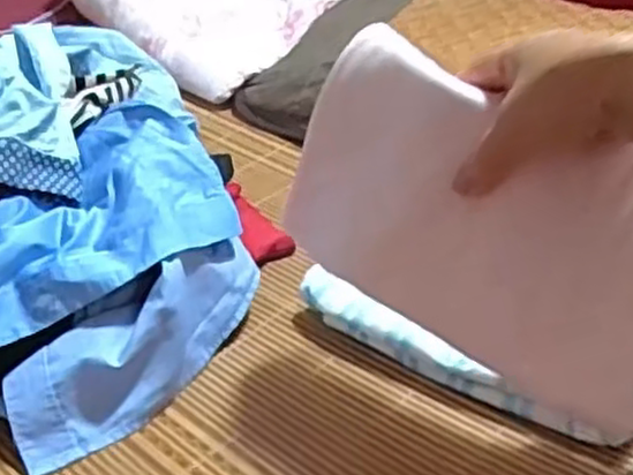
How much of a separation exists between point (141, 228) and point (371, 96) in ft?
0.69

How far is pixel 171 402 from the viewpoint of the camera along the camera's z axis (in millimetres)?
603

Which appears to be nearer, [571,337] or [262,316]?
[571,337]

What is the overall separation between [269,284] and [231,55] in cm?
39.8

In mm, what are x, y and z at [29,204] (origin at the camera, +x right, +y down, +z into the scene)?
(-224, -26, 633)

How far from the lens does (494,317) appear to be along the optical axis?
1.554ft

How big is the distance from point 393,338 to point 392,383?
0.03 m

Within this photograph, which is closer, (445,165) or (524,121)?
(524,121)

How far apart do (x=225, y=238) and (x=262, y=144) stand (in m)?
0.29

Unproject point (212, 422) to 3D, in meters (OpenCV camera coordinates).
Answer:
(-0.074, 0.131, 0.587)

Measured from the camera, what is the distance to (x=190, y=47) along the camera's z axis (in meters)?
1.02

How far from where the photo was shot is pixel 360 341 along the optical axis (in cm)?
64.2

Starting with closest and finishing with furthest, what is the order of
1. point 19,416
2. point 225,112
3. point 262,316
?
point 19,416
point 262,316
point 225,112

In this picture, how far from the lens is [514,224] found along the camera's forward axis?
0.47m

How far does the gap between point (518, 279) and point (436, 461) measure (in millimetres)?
147

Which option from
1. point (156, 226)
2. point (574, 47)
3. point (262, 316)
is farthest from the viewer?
point (262, 316)

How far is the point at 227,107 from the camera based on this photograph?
0.98 meters

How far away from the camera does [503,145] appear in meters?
0.45

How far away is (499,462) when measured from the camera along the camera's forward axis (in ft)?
1.75

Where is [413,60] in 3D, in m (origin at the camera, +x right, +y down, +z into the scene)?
(0.058, -0.106, 0.500)

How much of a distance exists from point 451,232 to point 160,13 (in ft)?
2.35

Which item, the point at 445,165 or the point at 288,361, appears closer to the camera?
the point at 445,165

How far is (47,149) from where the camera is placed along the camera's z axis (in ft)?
2.15
